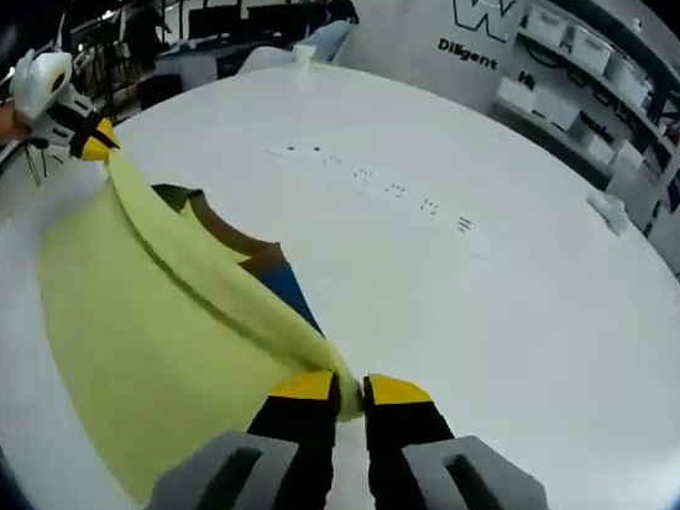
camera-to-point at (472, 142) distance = 42cm
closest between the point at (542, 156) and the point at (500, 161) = the point at (500, 161)
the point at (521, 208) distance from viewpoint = 31cm
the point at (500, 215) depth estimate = 28cm
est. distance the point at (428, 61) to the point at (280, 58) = 129cm
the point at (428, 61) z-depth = 174cm
